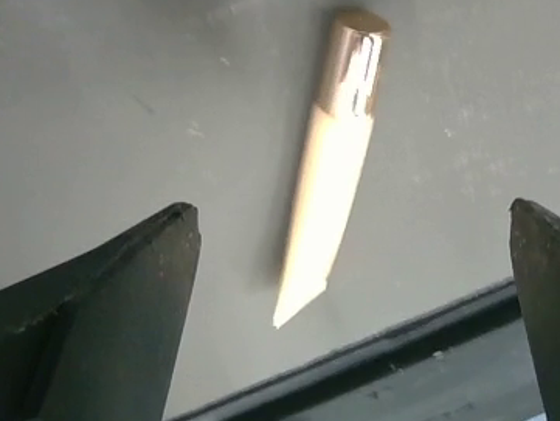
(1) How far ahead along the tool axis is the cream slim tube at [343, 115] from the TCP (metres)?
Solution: 0.042m along the approach axis.
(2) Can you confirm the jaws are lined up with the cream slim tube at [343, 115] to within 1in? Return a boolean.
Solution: true
